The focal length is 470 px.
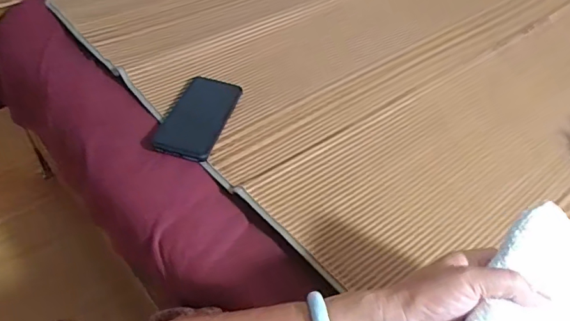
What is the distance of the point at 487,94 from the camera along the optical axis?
2.585 ft

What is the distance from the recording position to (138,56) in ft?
2.41

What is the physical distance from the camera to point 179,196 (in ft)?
1.96

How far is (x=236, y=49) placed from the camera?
2.647 ft

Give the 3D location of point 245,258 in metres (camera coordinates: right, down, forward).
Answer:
(-0.045, 0.112, 0.538)

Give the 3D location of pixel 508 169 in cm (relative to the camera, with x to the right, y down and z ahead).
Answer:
(31.9, 1.3, 67.2)

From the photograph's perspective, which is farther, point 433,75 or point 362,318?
point 433,75

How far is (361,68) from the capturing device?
0.79m

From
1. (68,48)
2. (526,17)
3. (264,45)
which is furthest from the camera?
(526,17)

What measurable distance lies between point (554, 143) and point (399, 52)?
0.945 feet

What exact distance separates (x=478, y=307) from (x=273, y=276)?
0.25 m

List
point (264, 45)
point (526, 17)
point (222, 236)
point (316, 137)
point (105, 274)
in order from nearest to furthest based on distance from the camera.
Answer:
point (222, 236)
point (316, 137)
point (264, 45)
point (526, 17)
point (105, 274)

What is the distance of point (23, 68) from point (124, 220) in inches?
13.14

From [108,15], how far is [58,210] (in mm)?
500

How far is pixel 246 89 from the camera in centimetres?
73.2

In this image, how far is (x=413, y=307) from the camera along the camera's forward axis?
34.7cm

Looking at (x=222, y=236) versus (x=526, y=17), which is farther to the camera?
(x=526, y=17)

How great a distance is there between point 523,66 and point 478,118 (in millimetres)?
207

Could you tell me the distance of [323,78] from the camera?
2.532ft

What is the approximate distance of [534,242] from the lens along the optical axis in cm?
36.4

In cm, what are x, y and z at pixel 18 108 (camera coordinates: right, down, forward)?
(-46.9, -9.2, 83.1)

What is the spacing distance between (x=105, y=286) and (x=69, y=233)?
14.8cm
